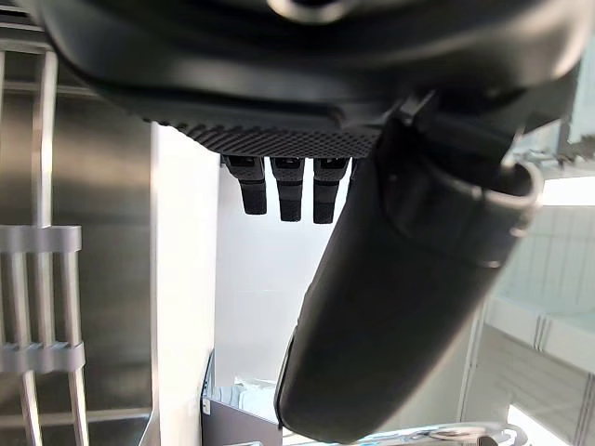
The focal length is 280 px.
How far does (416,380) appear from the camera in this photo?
0.208 feet

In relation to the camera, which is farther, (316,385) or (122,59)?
(316,385)

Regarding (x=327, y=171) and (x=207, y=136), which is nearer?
(x=207, y=136)

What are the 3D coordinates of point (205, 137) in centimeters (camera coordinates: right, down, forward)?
(-2.8, -2.6, 7.3)

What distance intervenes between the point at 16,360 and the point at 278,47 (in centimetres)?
26.1

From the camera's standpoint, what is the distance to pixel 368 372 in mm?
65

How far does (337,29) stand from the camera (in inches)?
1.51

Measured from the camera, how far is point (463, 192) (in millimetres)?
45

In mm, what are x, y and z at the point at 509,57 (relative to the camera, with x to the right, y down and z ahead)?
(30, -27, 41)

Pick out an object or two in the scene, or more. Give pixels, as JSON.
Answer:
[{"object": "rack bars", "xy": [36, 278]}]

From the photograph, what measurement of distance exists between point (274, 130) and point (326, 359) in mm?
59

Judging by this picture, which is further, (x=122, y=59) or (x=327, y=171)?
(x=327, y=171)

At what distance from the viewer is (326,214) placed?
176 millimetres

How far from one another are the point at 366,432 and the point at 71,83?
334 millimetres

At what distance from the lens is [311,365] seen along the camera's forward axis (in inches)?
2.70

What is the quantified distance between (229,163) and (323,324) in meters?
0.091

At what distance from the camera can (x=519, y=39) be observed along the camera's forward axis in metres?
0.039

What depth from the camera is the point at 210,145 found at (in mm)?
81
